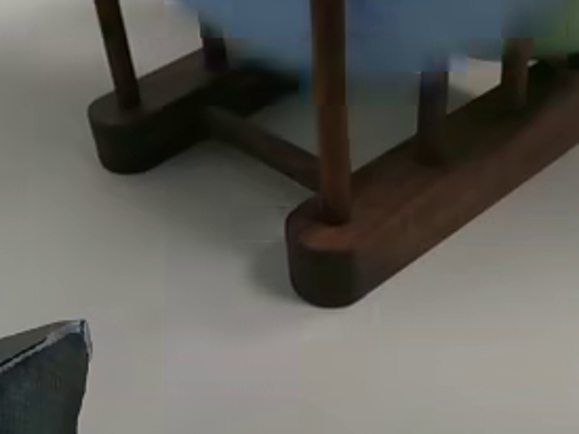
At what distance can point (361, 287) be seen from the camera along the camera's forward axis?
0.220 m

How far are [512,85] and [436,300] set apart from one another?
2.95 inches

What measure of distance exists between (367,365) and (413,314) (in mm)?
22

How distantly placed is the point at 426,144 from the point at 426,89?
16 millimetres

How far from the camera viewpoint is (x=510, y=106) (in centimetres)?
25.7

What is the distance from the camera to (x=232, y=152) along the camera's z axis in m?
0.283

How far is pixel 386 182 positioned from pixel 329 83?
0.142 feet

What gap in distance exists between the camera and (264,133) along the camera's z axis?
10.30 inches

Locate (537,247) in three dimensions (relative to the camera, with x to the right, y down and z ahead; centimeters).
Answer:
(7.1, 0.9, 23.6)

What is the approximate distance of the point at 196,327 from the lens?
0.217 metres

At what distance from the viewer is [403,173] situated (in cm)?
23.5

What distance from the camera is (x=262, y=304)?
0.223 metres

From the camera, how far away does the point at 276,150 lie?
10.08 inches

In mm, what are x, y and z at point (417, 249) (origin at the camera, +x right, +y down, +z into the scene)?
(36, 9, 233)

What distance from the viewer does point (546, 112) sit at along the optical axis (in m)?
0.258

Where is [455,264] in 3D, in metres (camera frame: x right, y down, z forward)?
(0.047, 0.013, 0.232)
